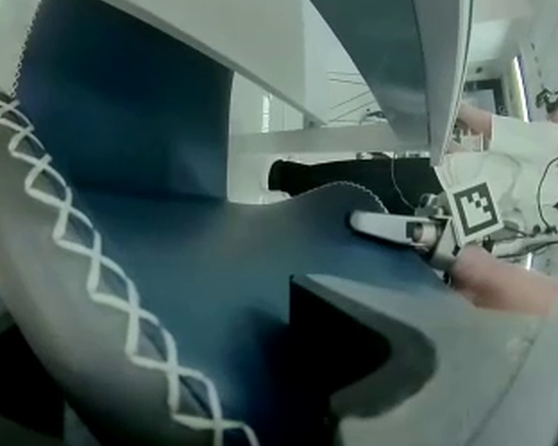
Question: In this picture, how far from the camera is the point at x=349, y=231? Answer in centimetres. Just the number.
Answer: 33.0

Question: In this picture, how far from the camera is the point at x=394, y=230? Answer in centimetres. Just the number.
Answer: 33.0

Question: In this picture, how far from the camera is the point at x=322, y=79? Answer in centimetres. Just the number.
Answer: 51.2

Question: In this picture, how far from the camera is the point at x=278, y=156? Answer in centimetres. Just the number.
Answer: 151.8

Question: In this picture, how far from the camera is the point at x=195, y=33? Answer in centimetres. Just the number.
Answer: 21.2

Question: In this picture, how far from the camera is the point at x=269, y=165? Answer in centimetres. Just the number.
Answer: 144.9

